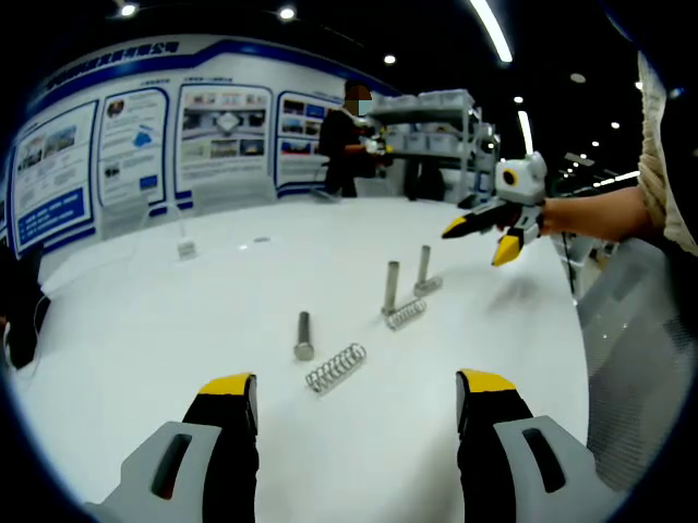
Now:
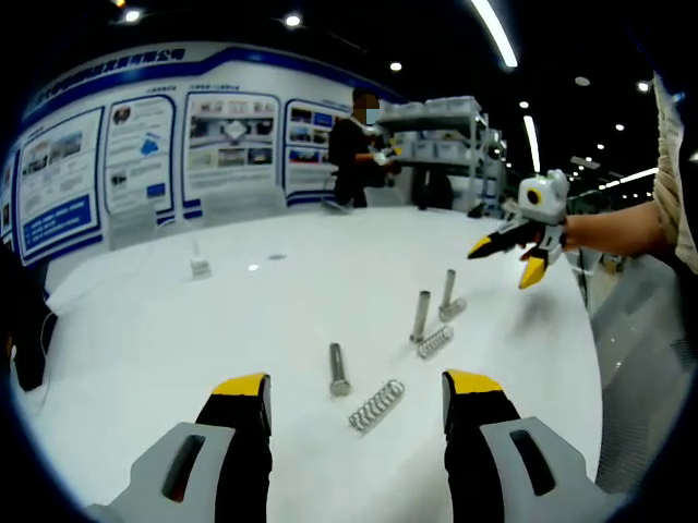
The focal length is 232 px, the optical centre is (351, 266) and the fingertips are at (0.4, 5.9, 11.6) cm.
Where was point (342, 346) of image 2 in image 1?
[312, 315]
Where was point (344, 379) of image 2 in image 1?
[308, 343]
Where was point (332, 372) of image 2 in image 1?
[298, 337]
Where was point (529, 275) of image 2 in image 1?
[503, 251]
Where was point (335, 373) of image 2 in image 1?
[301, 338]
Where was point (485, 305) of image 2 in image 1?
[461, 282]
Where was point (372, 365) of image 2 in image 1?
[339, 333]
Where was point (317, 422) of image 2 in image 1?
[278, 385]
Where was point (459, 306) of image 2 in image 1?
[435, 283]
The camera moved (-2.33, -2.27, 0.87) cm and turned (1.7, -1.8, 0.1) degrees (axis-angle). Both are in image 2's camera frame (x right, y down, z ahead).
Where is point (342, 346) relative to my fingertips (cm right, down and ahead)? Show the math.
In image 1: (312, 315)
Lens distortion: too large to triangulate
Depth by eye: about 22.6 cm
Right of the camera: about -0.9 cm
Down from the camera: about 8.2 cm
Offset = (right, down, depth) - fingertips = (-0.9, 8.2, 22.6) - (0.4, 5.9, 11.6) = (-1.3, 2.3, 11.0) cm
If I closed now, would that point be between the fingertips? no
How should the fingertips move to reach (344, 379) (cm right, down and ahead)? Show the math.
In image 1: (308, 343)
Lens distortion: too large to triangulate
Depth by eye: about 16.6 cm
Right of the camera: about -0.6 cm
Down from the camera: about 8.8 cm
Offset = (right, down, depth) - fingertips = (-0.6, 8.8, 16.6) - (0.4, 5.9, 11.6) = (-1.0, 2.9, 5.0) cm
If I closed now, would that point be between the fingertips? no
